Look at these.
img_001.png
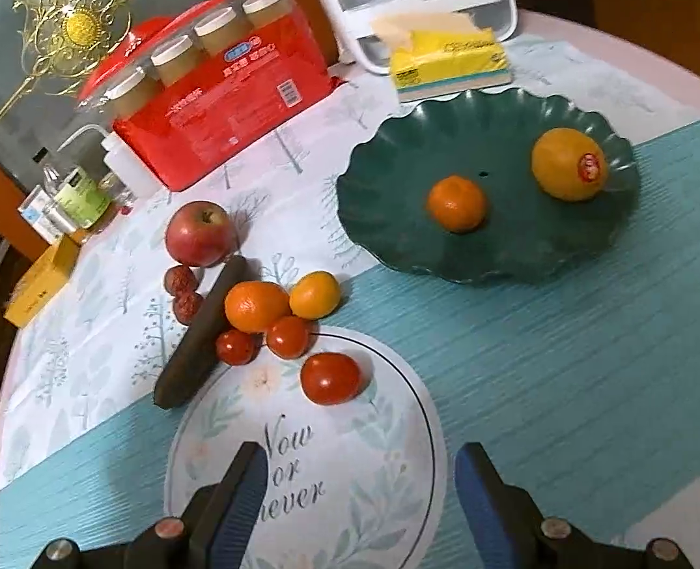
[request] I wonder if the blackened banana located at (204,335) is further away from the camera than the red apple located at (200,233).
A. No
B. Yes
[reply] A
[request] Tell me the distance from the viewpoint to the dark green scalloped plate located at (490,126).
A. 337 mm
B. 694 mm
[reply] A
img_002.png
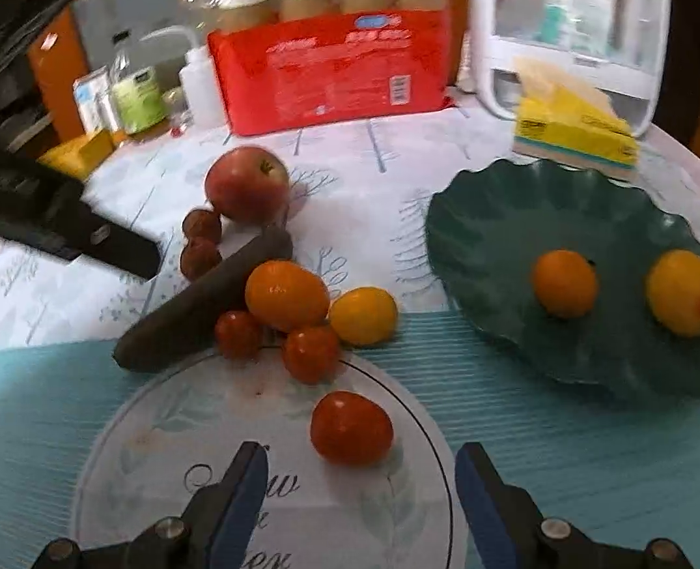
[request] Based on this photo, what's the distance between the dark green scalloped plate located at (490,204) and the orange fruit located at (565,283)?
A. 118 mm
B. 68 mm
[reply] A
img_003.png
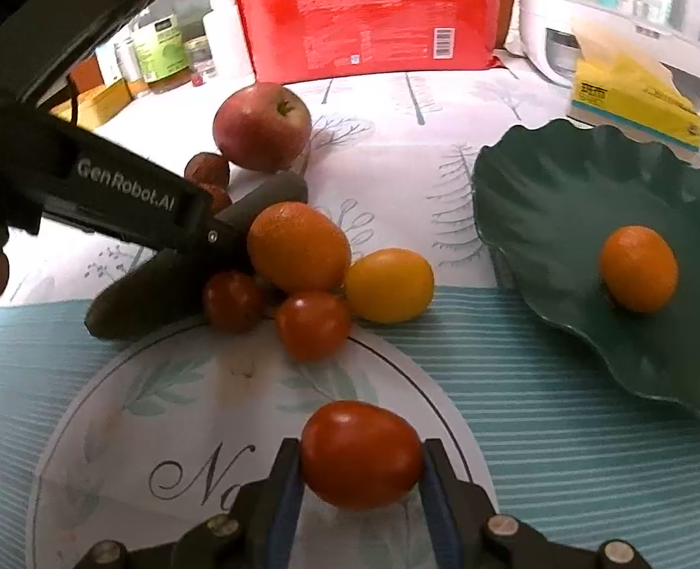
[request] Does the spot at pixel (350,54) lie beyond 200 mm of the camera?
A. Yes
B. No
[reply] A
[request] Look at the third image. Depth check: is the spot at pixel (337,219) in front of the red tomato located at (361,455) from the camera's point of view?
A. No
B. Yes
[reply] A
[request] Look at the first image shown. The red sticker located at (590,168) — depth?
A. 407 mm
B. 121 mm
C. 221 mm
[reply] C
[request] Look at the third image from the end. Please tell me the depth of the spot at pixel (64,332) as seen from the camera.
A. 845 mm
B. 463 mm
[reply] B
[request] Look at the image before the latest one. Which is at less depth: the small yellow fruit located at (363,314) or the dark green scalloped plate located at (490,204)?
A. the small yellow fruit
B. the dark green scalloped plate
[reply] A
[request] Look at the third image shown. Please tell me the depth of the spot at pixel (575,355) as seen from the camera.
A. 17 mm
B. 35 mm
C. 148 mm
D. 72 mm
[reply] C
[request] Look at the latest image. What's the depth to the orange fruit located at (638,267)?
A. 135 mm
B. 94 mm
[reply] A
